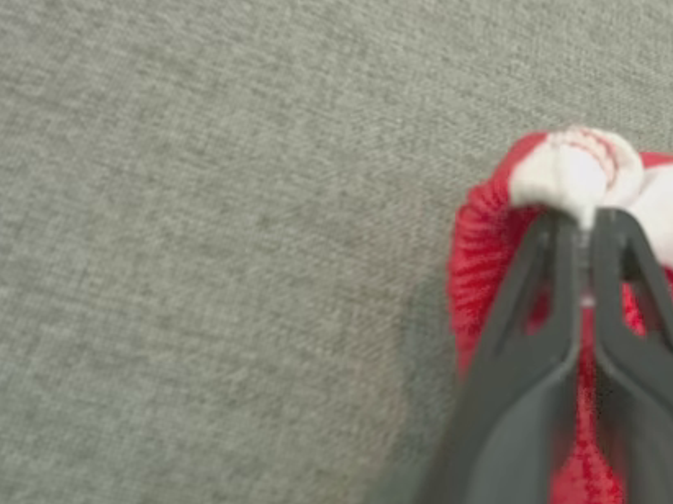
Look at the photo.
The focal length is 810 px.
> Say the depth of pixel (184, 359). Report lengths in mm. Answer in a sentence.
Pixel (184, 359) is at a depth of 115 mm.
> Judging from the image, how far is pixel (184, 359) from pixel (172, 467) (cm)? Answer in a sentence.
The vector from pixel (184, 359) to pixel (172, 467) has a length of 1.4 cm.
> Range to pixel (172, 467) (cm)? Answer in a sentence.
The distance between the lens and pixel (172, 467) is 10.9 cm.
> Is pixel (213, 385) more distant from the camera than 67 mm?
yes
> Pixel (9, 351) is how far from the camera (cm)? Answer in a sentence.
Pixel (9, 351) has a depth from the camera of 11.1 cm.
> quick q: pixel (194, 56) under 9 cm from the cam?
no
